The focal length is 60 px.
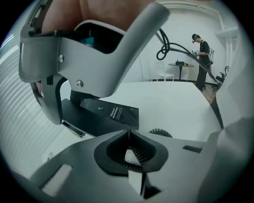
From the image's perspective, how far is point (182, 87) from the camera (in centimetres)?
28.5

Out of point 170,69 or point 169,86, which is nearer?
point 169,86

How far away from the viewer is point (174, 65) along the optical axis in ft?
3.866

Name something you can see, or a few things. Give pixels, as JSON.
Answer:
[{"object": "person", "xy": [202, 60]}, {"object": "coiled cord", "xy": [135, 168]}]

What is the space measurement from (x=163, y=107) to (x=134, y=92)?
0.205 meters

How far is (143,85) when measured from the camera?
1.397 feet

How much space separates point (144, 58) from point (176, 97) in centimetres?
145.1

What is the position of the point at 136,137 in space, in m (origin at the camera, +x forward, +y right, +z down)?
(0.068, 0.012, 0.046)

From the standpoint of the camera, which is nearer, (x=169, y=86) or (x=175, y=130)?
(x=175, y=130)

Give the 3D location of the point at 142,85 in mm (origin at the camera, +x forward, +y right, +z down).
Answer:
(429, 113, -117)

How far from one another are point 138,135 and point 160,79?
2.688m

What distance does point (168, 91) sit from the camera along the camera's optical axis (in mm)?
293

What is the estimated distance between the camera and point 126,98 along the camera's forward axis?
0.340 meters

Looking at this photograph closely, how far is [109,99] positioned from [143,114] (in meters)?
0.254

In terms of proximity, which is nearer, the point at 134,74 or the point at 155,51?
the point at 134,74

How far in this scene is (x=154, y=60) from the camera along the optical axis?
5.480 ft

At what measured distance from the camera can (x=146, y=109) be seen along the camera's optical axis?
0.782 feet

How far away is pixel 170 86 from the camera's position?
32.4 cm
